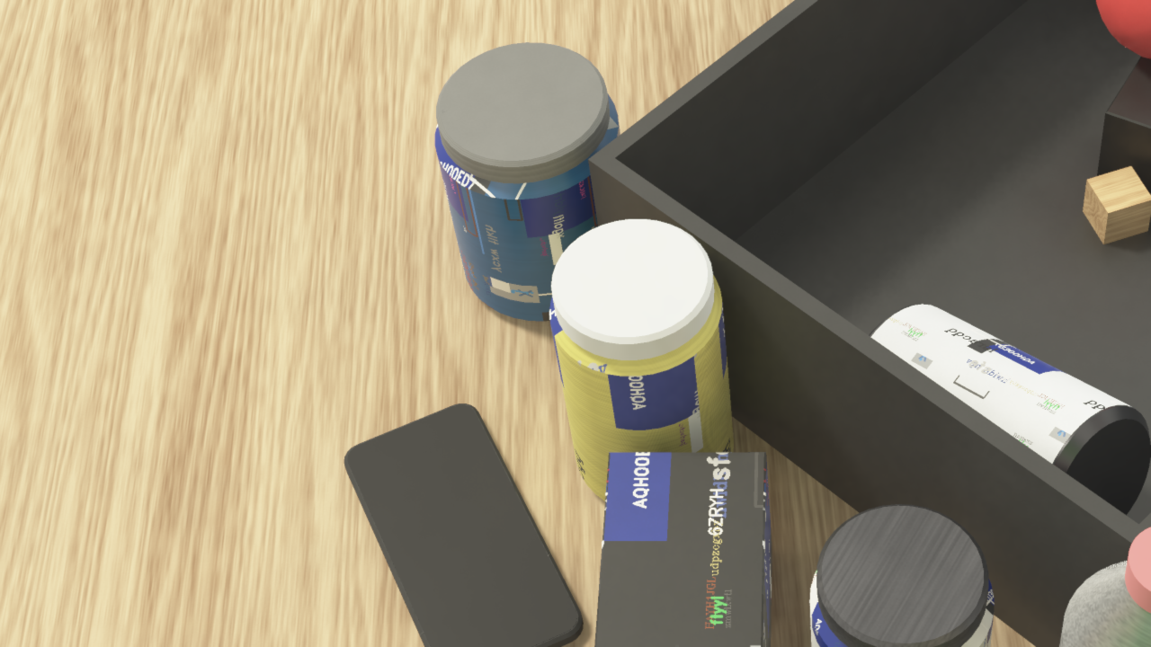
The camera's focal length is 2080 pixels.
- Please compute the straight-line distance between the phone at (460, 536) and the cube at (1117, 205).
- 35.1cm
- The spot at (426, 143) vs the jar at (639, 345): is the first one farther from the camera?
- yes
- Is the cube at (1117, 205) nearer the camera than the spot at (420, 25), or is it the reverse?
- the cube at (1117, 205)
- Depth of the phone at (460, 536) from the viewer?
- 93.8cm
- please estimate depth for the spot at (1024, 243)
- 101.5cm
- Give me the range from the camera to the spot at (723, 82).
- 94.9cm
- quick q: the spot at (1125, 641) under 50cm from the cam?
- no
